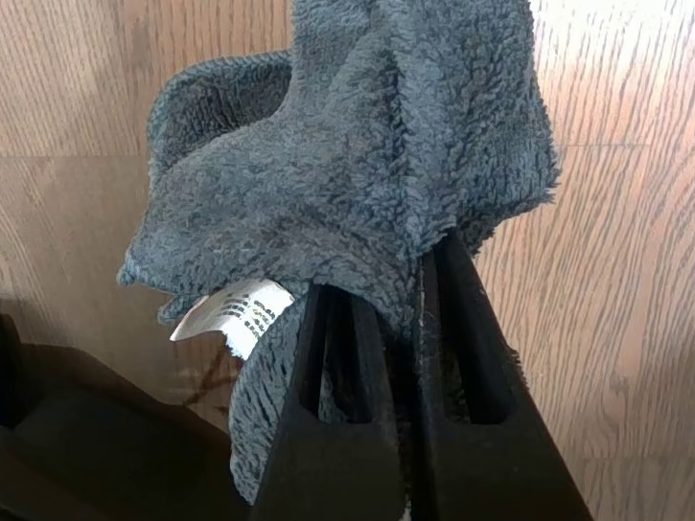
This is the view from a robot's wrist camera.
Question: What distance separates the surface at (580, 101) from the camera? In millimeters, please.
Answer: Around 436 mm.

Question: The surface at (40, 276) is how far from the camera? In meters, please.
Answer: Around 0.512 m.

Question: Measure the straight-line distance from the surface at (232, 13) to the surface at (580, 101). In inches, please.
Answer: Around 9.8 in.

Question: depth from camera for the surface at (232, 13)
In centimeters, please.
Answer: Around 41.4 cm.

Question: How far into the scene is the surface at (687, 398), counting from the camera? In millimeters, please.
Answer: Around 564 mm.

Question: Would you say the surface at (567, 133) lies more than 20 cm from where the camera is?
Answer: Yes.

